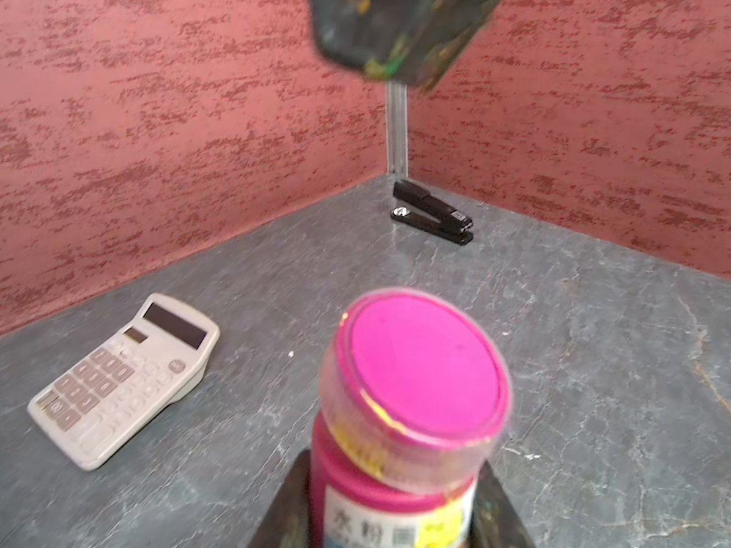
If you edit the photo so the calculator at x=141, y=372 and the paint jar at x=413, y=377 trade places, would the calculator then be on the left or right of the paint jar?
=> right
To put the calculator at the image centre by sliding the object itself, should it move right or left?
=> right
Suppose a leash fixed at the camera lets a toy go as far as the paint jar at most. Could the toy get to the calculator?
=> no
